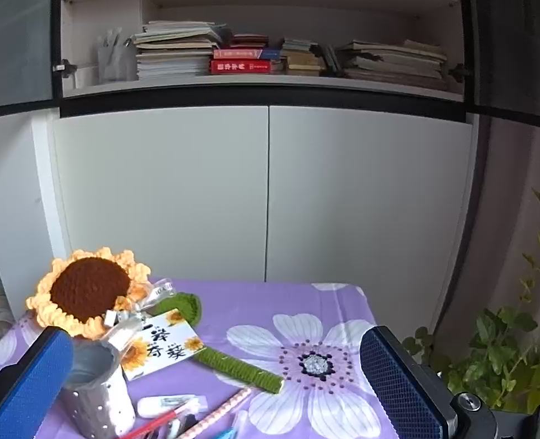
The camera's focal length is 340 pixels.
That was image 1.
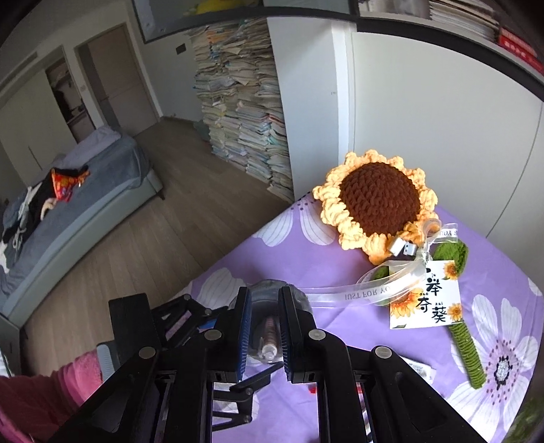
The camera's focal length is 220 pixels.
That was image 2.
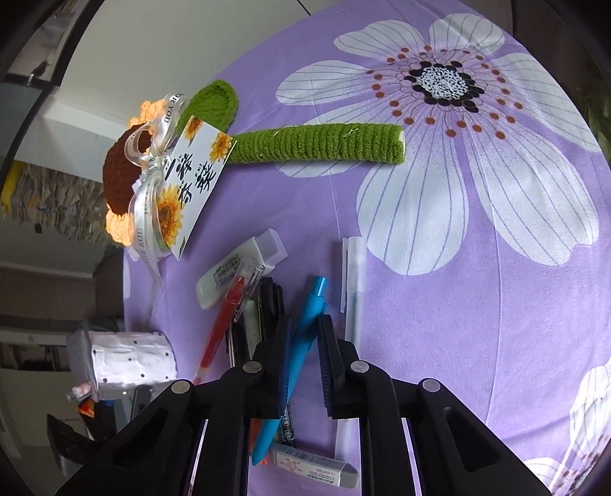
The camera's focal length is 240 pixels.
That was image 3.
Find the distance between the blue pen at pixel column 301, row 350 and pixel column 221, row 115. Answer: 22.6 centimeters.
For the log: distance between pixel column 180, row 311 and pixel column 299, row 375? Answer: 14.0 centimeters.
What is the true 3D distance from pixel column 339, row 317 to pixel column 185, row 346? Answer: 15.9 centimeters.
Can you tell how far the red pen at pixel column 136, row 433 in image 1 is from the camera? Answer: 28.7 centimeters.
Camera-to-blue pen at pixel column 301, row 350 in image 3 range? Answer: 12.1 centimeters.
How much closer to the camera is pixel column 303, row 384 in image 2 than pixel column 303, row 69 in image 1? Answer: 55.8 centimeters.
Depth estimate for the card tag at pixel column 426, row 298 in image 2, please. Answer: 21.0 centimeters.
